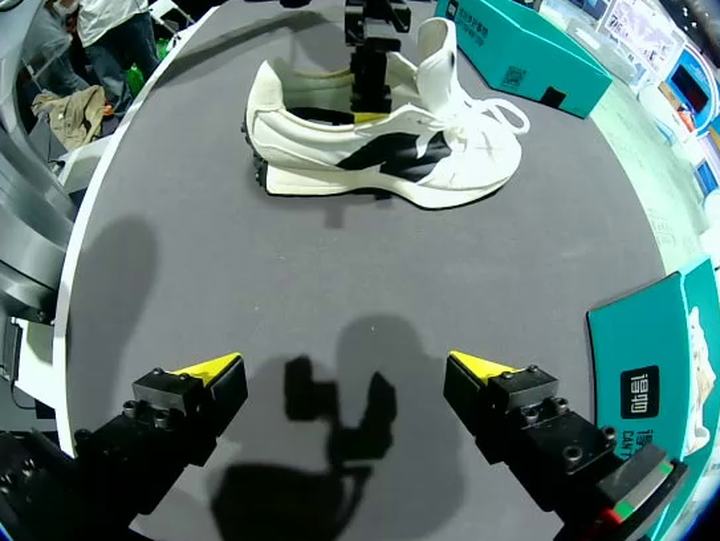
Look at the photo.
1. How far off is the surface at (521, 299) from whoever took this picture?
Approx. 25.2 centimeters
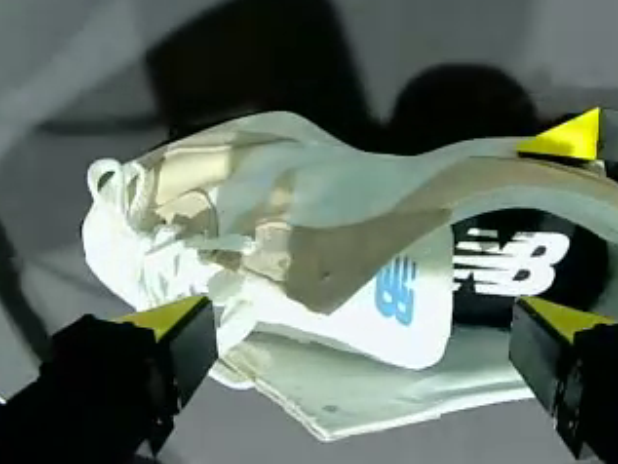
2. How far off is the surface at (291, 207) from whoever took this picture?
Approx. 14.1 centimeters
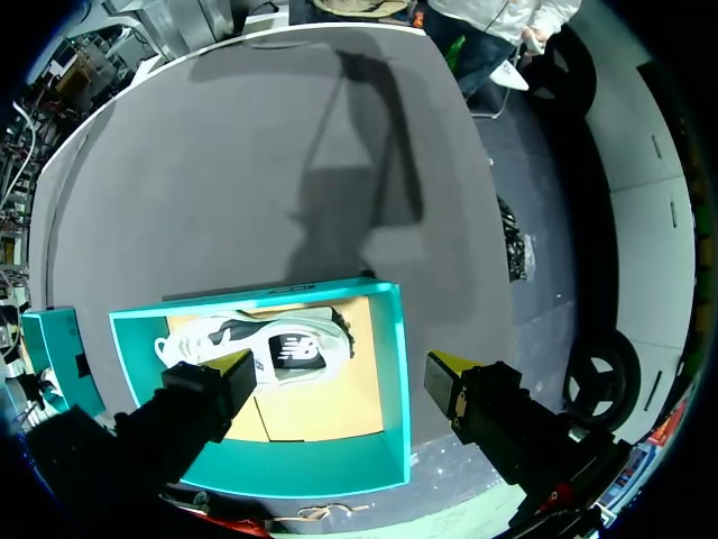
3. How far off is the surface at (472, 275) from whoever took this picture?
Approx. 38.3 centimeters
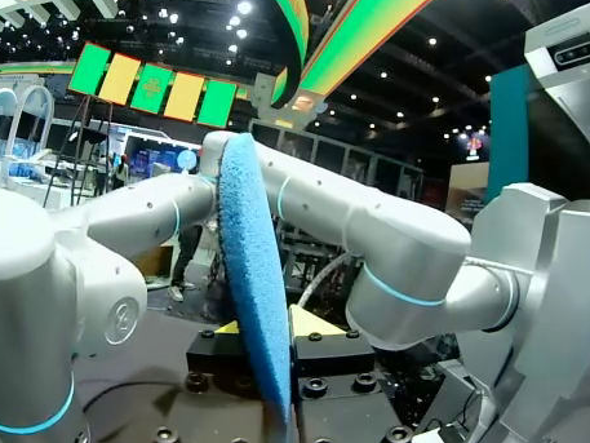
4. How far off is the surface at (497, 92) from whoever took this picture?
Approx. 182.1 centimeters
